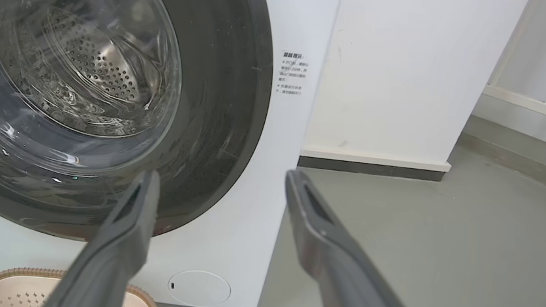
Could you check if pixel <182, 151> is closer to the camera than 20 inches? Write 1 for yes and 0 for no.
1
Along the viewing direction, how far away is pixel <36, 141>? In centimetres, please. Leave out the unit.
40.9
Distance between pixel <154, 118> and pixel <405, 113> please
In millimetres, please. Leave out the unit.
801
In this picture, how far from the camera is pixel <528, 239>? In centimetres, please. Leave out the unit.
95.7
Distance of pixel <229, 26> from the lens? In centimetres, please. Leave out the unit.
30.5
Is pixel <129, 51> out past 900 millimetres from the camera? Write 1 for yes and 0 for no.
0
